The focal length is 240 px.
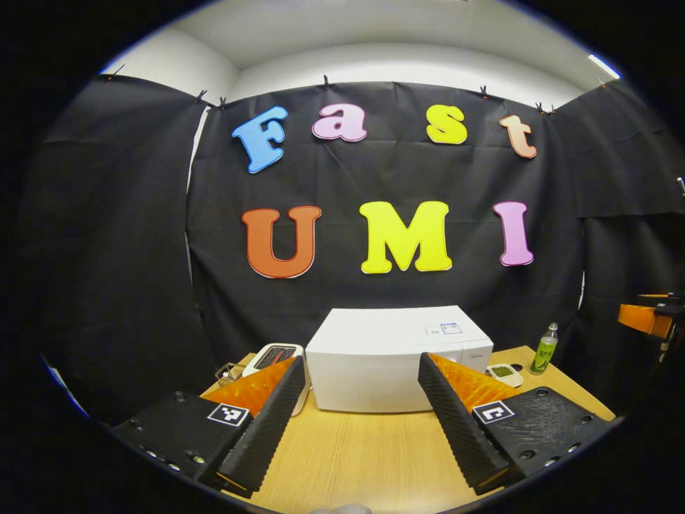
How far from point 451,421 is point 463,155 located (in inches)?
41.38

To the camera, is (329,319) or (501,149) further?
(501,149)

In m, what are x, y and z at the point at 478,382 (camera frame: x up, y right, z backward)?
(-0.076, 0.070, -0.089)

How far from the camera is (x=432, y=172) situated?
83.0cm

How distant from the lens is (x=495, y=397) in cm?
7.0

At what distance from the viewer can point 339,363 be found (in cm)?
43.6

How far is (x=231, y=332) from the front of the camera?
0.885m

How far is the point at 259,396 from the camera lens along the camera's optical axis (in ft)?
0.302

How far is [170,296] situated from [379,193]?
3.150 ft

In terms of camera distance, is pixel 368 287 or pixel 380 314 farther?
pixel 368 287

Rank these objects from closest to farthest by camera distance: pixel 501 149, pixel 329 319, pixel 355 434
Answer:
pixel 355 434, pixel 329 319, pixel 501 149

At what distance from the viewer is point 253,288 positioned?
867 mm

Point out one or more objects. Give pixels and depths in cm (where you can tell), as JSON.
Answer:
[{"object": "wooden table", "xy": [367, 458]}, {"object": "food tray", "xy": [503, 372], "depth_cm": 51.6}, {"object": "white microwave", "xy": [396, 357], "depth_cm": 41.2}, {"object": "white toaster", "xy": [273, 356], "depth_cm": 55.0}, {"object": "green-labelled bottle", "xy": [544, 348], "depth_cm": 43.1}]

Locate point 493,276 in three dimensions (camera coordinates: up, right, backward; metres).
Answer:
(-0.089, 0.602, -0.784)

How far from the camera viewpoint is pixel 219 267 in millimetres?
856

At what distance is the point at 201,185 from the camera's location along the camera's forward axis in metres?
0.847

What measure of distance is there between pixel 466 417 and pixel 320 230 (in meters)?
0.845

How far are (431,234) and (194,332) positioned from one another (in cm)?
109.6
